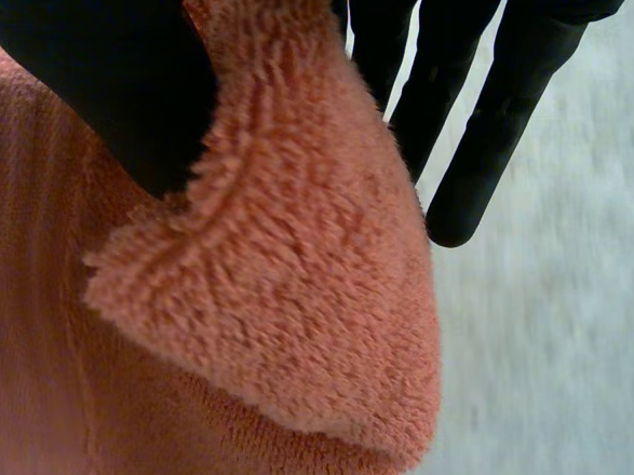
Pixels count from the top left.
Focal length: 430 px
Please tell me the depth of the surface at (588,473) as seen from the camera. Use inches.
about 16.4 inches
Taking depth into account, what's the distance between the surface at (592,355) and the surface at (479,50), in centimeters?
about 43.8 centimeters
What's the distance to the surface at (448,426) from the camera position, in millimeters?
about 435 millimeters
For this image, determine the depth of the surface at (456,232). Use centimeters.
about 12.2 centimeters
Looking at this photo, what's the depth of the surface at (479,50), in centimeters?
about 61.5 centimeters
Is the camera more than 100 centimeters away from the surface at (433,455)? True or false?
false
